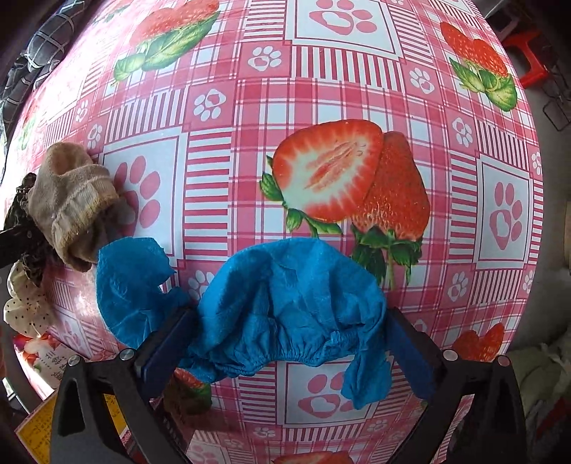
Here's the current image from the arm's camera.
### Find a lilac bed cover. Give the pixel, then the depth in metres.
I can't see the lilac bed cover here.

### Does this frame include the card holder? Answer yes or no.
No

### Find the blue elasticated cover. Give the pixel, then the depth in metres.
x=270, y=313, 0.089 m

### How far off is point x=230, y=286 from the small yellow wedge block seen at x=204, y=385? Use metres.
I don't see a small yellow wedge block.

